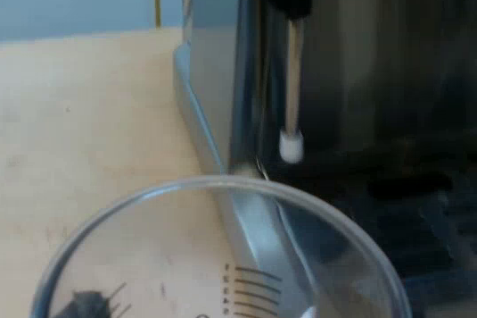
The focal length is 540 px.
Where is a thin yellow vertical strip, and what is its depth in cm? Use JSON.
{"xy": [157, 3], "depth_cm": 99.9}
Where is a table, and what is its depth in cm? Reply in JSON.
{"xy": [40, 140], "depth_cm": 45.3}
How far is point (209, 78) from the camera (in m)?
0.365
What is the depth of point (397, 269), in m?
0.290
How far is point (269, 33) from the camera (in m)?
0.286
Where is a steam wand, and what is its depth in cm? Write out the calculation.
Location: (292, 87)
Opposite edges: (291, 20), (291, 163)
Apparent size = 163 − 20 = 143 px
Actual size ≈ 8.1 cm
Distance = focal length × actual size ÷ apparent size = 540 × 8.1 ÷ 143 = 30.6 cm
